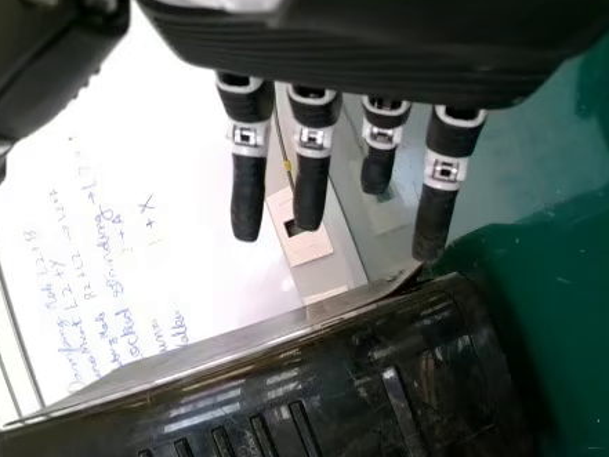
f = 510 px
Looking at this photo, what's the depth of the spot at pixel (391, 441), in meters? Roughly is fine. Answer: 0.21
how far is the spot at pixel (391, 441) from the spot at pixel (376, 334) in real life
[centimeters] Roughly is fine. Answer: 5
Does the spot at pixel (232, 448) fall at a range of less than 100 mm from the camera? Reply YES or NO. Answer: NO
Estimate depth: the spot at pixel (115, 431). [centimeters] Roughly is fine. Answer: 21
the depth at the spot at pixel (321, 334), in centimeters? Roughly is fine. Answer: 23
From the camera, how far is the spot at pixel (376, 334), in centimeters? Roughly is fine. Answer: 23
